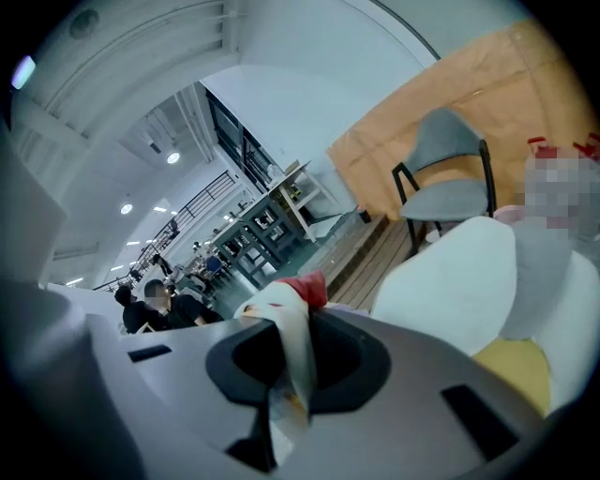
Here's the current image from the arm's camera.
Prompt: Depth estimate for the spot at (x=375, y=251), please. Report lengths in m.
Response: Maybe 0.903 m.

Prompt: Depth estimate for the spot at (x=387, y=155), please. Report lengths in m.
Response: Maybe 0.722 m.

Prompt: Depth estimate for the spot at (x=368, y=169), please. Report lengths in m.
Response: Maybe 0.898 m.

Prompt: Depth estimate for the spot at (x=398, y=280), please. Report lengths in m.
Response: Maybe 0.231 m.

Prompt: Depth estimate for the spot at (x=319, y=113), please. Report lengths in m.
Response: Maybe 0.900 m.

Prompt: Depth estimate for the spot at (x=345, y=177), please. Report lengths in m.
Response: Maybe 1.118 m.

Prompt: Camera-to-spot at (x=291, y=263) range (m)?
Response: It's 1.304 m away.

